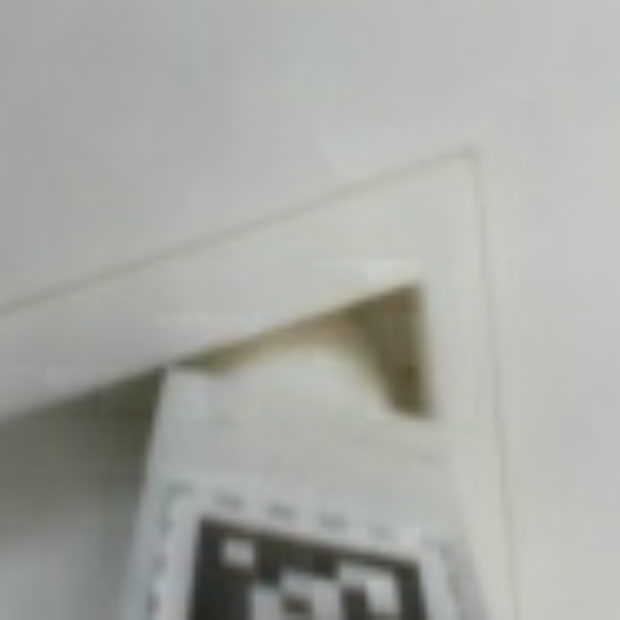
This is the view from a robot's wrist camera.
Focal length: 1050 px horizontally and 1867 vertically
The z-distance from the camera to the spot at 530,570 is 118 mm.
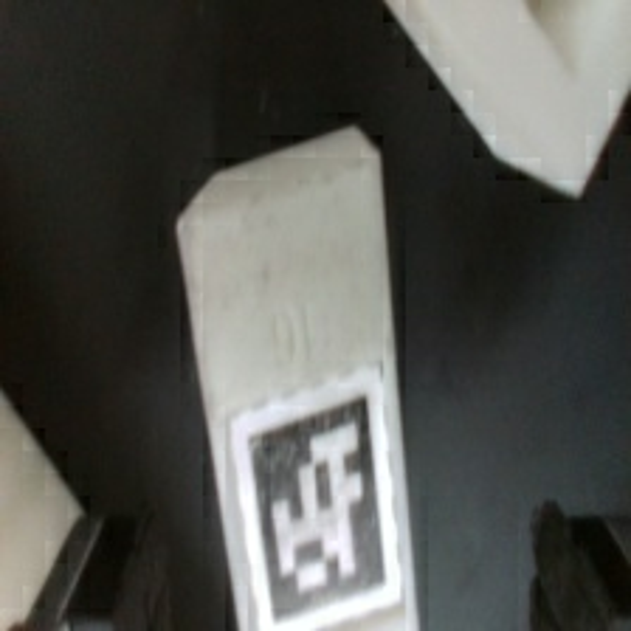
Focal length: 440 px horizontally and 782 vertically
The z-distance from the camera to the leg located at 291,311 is 67 mm.
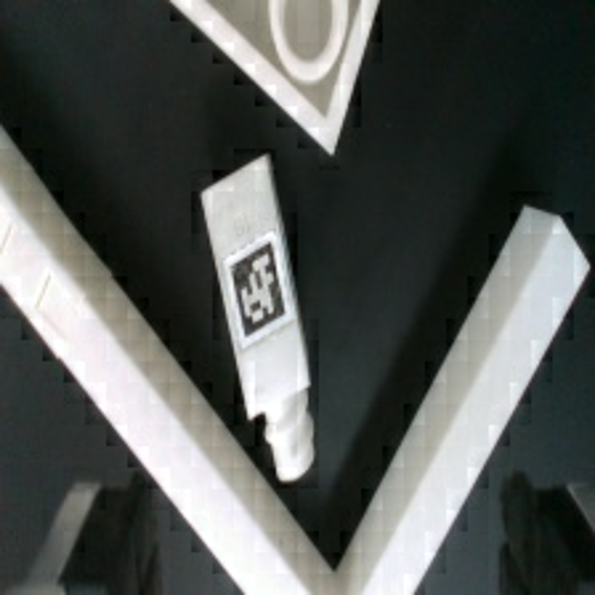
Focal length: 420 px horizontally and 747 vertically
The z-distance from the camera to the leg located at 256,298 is 188 mm.
